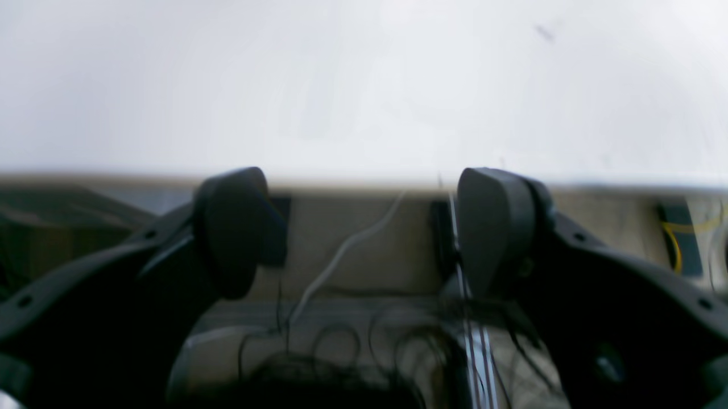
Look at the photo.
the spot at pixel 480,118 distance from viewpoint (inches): 7.5
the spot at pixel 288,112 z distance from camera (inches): 7.8
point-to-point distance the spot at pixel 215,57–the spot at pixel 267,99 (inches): 2.2
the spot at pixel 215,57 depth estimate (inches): 8.4
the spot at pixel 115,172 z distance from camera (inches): 7.7
